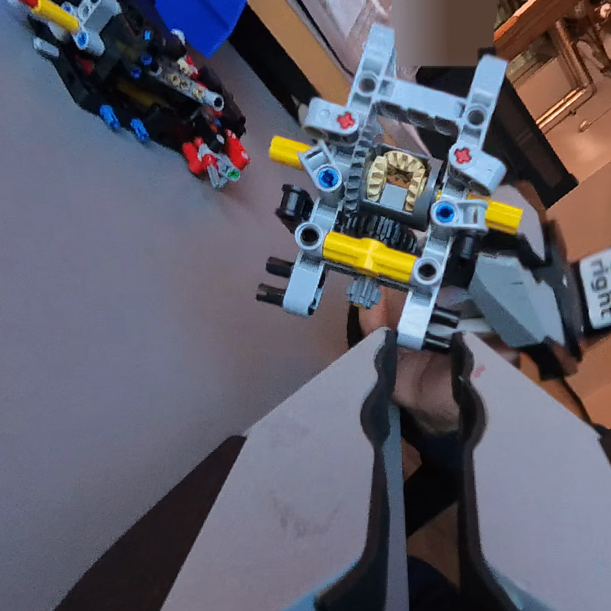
Question: Give me the depth of the spot at pixel x=466, y=299. I need it in cm.
Answer: 19.2 cm

Question: please estimate depth for the spot at pixel x=212, y=272
I need it in cm.
Answer: 27.2 cm

Question: At what distance from the camera does the spot at pixel x=334, y=94 appear in cm?
Answer: 58.7 cm

